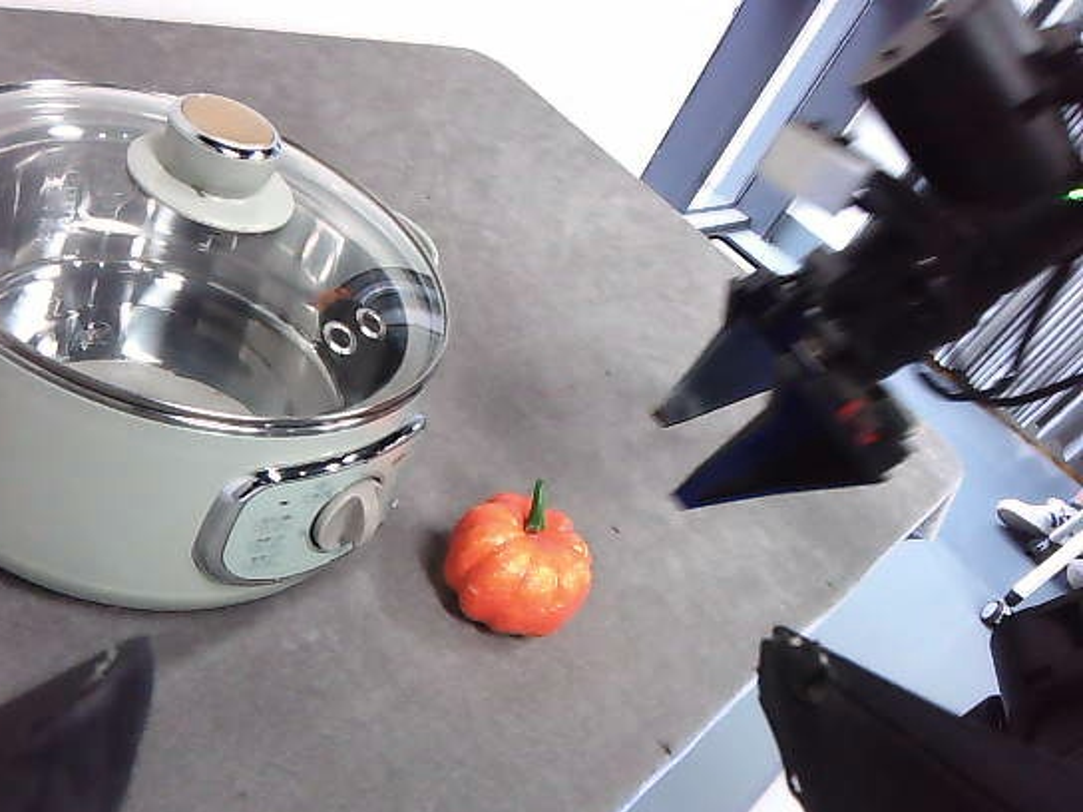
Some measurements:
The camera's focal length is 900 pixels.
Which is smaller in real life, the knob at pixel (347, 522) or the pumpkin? The knob
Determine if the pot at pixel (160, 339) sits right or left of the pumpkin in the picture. Left
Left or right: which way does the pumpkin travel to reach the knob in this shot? Left
